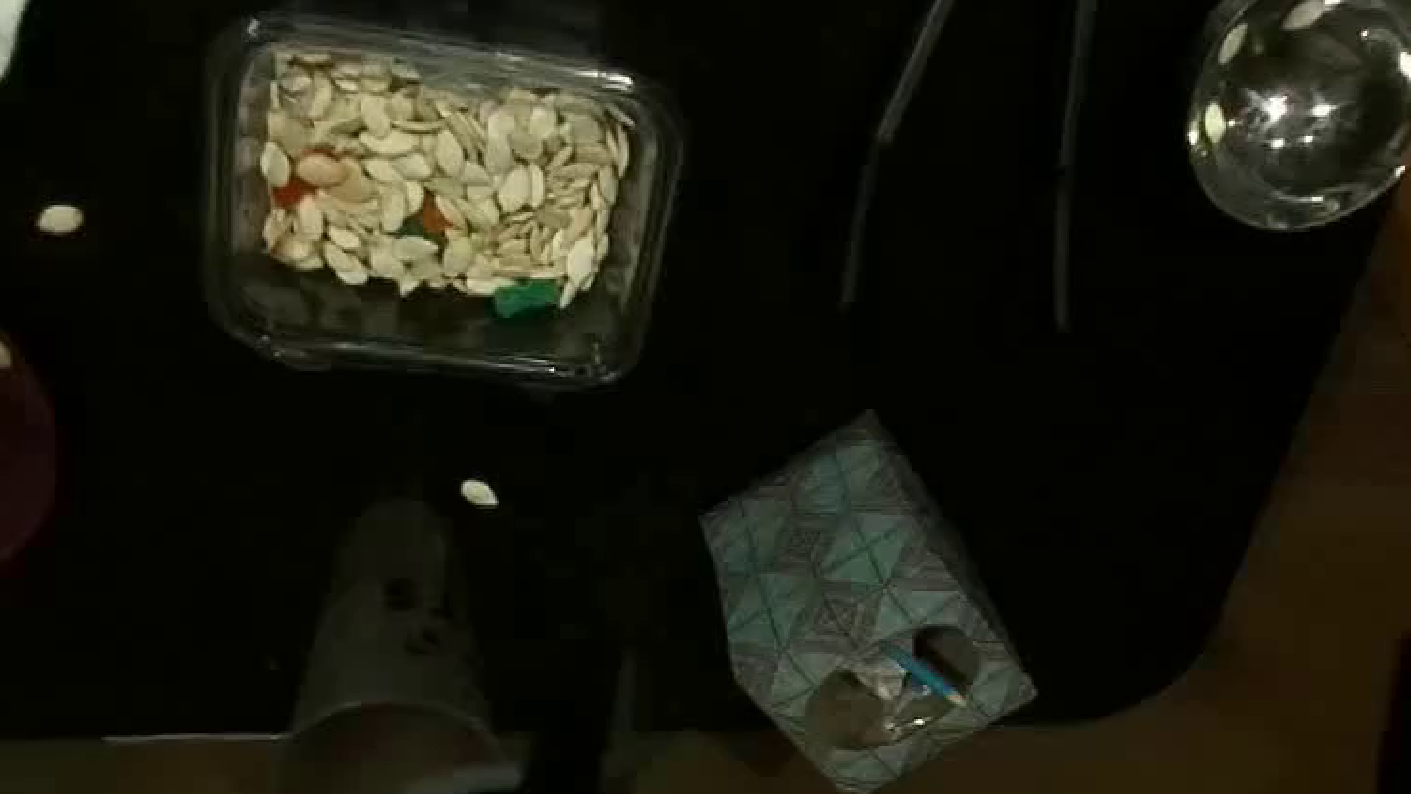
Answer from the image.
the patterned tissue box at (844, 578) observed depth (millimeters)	666
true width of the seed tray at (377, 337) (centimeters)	18.7
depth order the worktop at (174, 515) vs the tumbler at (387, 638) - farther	worktop
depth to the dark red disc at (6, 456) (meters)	0.659
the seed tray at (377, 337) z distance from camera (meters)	0.615
